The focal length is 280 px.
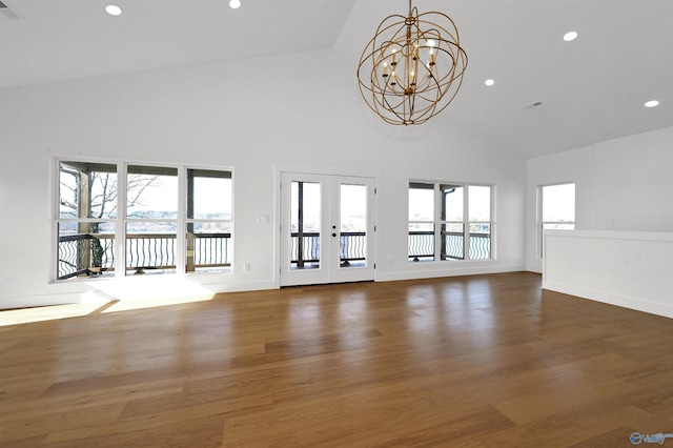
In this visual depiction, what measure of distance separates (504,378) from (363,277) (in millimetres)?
3416

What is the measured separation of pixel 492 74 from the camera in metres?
4.66

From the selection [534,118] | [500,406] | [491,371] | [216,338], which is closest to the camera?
[500,406]

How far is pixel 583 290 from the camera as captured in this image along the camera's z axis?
4.31 metres

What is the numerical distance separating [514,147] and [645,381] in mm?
5804

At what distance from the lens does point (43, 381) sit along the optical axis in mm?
2021

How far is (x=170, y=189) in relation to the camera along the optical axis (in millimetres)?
4469

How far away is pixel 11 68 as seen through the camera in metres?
3.35

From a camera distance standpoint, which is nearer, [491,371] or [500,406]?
[500,406]

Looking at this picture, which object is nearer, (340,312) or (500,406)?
(500,406)

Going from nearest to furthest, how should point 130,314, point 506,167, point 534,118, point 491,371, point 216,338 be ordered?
point 491,371 → point 216,338 → point 130,314 → point 534,118 → point 506,167

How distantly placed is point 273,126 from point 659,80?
5.71 metres

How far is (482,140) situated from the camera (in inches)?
253

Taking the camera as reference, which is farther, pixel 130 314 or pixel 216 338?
pixel 130 314

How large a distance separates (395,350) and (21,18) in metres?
4.83

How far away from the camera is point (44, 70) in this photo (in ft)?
11.6

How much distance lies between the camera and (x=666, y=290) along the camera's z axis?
349 centimetres

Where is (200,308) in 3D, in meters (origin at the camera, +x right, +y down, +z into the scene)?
(-1.83, 1.13, 3.74)

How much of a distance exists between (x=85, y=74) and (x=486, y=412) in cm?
583

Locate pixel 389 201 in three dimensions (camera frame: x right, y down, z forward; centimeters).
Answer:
(106, -45, 559)

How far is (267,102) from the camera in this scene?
189 inches

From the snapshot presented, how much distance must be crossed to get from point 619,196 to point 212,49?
7522 mm

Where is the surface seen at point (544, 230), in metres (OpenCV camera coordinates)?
(3.61, 0.12, 4.86)
